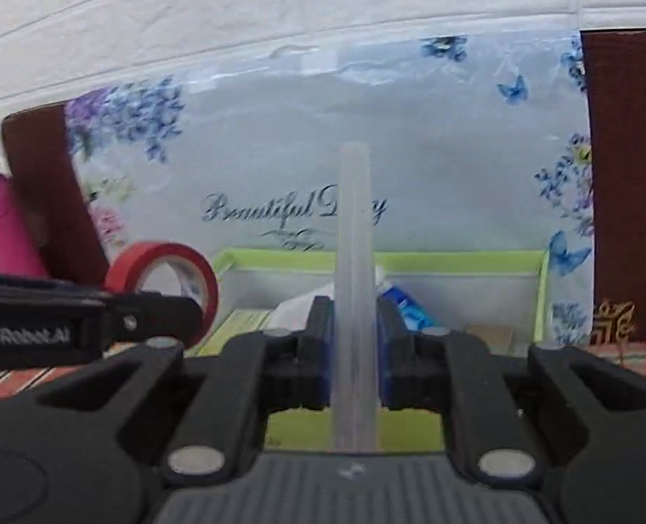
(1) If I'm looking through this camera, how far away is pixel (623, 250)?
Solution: 345 millimeters
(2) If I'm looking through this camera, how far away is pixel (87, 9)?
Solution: 444 millimeters
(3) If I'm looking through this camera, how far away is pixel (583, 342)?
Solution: 392 millimeters
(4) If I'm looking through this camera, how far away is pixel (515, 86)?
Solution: 319 millimeters
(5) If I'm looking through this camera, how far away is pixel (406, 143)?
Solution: 369 millimeters
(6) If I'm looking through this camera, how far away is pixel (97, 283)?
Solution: 600 millimeters
